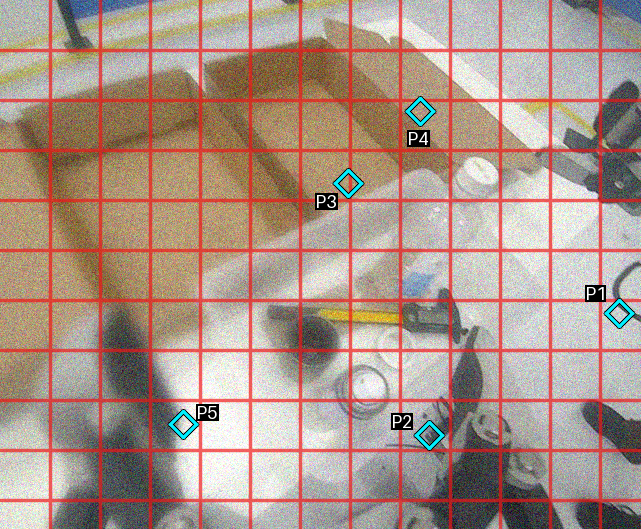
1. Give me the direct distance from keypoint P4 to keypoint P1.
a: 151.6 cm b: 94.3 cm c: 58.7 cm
a: 151.6 cm
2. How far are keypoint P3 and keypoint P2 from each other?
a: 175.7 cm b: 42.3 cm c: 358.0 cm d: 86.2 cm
d: 86.2 cm
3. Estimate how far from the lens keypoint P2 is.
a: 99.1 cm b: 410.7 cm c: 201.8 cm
a: 99.1 cm
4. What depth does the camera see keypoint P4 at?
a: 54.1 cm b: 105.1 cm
a: 54.1 cm
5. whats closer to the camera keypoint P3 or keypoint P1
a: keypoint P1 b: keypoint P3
b: keypoint P3
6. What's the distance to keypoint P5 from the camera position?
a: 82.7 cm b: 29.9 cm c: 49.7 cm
b: 29.9 cm
